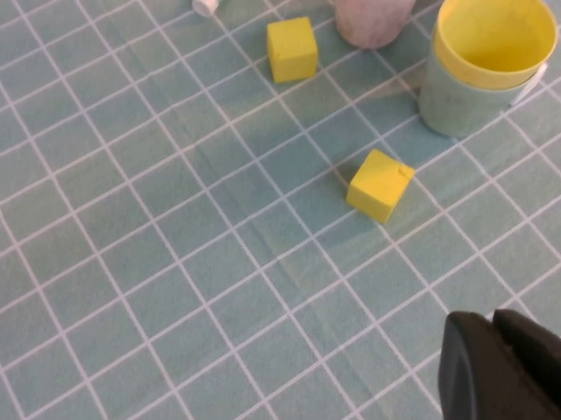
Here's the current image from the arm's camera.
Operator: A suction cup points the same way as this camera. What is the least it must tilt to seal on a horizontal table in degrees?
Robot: 21 degrees.
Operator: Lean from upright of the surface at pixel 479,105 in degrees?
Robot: 6 degrees.
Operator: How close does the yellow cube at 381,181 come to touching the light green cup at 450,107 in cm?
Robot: 5.0 cm.
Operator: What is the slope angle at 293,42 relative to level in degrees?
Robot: 3 degrees.
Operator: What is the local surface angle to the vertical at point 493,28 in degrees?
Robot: 8 degrees.
